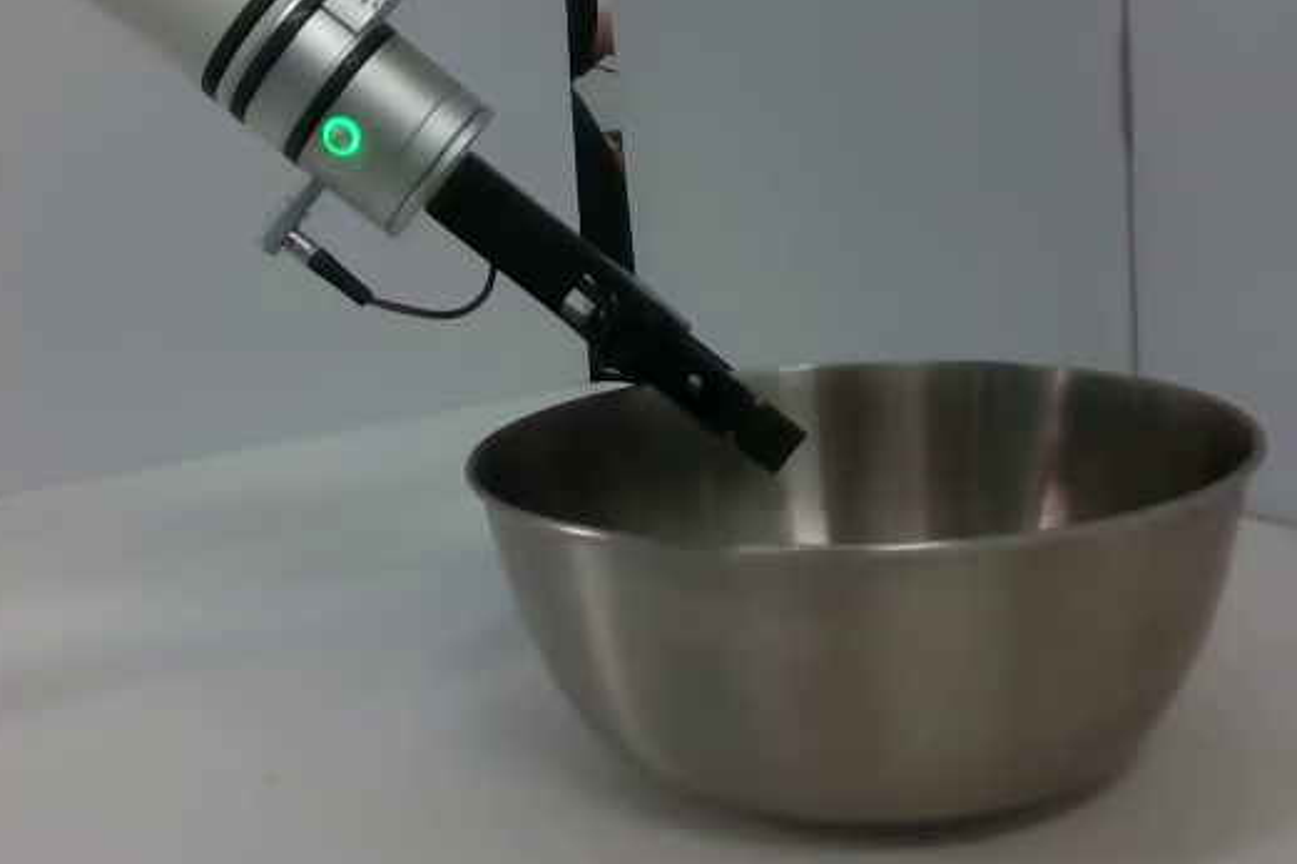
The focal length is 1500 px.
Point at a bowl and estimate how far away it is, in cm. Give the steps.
Position in the image: (902, 663)
Endpoints: (514, 593), (1221, 593)
Apparent size = 1221 - 514 = 707 px
True size ≈ 17.9 cm
Distance = focal length · true size / apparent size = 1500 · 17.9 / 707 = 38.0 cm
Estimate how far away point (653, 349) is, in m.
0.50
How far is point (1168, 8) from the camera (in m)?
0.60
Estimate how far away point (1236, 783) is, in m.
0.40
